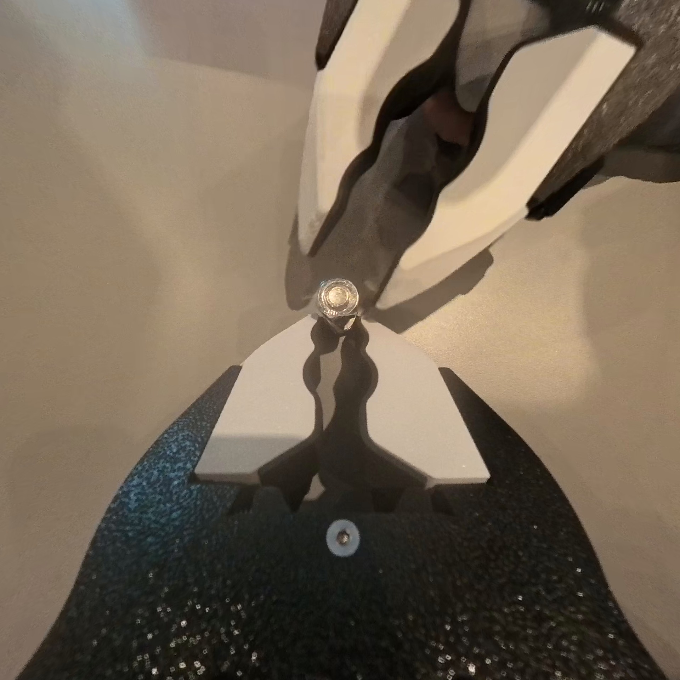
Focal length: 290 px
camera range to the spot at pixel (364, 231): 158 millimeters
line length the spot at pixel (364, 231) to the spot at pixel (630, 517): 185 millimeters
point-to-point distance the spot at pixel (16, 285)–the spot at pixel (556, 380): 286 millimeters
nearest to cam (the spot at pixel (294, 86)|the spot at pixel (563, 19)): The spot at pixel (563, 19)
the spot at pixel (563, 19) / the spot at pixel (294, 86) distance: 150 millimeters
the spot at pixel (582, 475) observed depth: 132 millimeters
